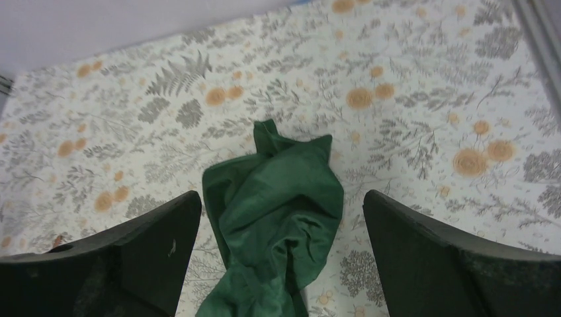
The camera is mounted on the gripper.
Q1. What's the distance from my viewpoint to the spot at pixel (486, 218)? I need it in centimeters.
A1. About 35.6 centimeters

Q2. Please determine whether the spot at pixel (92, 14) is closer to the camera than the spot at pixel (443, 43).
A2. No

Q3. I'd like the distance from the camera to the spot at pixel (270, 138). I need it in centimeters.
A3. About 44.0 centimeters

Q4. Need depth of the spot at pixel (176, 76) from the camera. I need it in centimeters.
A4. About 58.5 centimeters

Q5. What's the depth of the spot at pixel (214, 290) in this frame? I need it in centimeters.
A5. About 40.6 centimeters

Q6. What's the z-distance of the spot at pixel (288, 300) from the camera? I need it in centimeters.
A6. About 31.2 centimeters

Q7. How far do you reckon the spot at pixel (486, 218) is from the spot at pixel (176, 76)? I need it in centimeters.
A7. About 58.2 centimeters

